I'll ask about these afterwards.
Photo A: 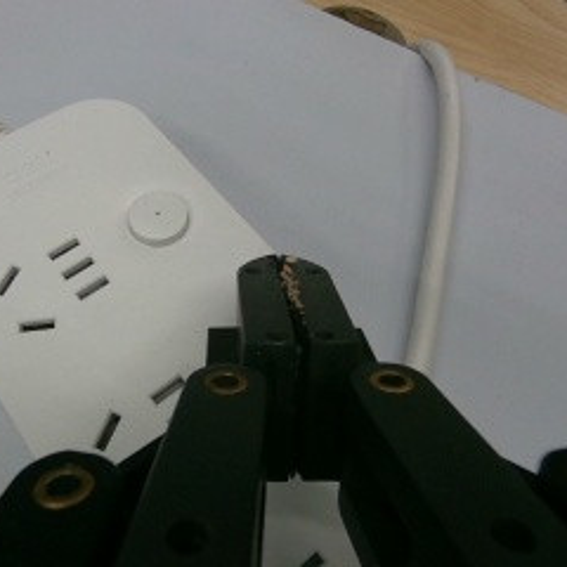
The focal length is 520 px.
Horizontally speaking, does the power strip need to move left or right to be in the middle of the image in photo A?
right

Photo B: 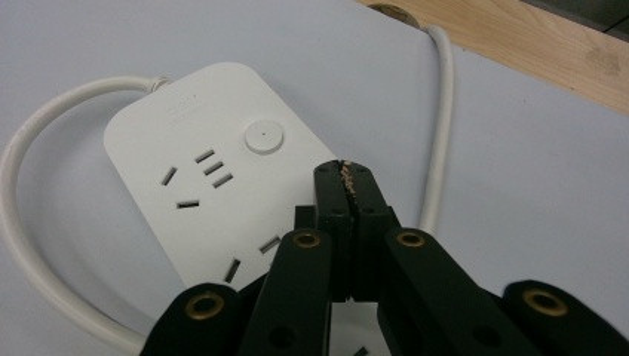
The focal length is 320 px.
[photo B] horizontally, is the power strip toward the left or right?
left

